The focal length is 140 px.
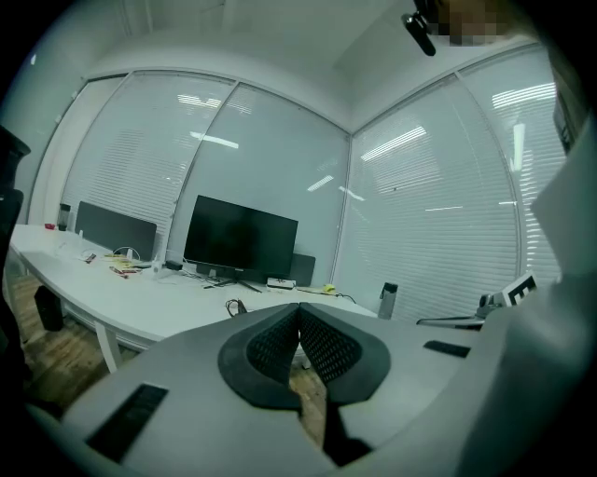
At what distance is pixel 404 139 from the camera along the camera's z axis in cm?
75.8

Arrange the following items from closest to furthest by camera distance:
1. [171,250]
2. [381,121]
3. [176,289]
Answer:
[176,289], [171,250], [381,121]

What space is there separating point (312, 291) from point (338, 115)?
1.85m

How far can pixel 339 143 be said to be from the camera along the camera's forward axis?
1273 mm

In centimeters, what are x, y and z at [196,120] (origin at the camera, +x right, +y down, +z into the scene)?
(-75.3, -86.5, 72.9)

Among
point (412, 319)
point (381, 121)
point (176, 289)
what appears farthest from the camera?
point (381, 121)

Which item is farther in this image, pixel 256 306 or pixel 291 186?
pixel 291 186

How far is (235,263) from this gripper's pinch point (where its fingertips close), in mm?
720

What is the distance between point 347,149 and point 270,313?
1669 millimetres

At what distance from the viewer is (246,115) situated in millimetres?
895

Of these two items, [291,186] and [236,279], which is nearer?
[236,279]

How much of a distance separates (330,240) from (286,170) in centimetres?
68.1

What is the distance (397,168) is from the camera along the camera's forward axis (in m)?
0.80

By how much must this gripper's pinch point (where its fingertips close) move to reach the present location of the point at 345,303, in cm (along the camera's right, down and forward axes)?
(30.3, 38.2, 72.7)

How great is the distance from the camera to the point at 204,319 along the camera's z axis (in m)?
0.38

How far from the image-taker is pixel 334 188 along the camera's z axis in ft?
4.01

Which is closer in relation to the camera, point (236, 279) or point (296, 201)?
point (236, 279)

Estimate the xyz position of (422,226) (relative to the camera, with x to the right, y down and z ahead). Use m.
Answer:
(0.681, -0.053, 0.622)

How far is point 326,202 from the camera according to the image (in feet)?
3.89

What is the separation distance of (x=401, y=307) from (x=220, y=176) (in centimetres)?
136.9

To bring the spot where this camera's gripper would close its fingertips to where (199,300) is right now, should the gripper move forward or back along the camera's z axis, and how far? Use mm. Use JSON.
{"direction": "forward", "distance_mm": 371}

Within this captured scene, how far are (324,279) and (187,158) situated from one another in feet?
4.55

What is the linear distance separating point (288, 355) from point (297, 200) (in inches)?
41.44

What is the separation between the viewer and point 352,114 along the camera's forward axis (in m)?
1.38

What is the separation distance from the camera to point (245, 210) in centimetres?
76.6

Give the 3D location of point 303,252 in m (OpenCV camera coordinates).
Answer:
(0.046, 0.121, 1.084)

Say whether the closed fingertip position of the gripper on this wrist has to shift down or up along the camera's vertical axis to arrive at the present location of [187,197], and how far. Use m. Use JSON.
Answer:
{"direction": "up", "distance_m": 0.301}
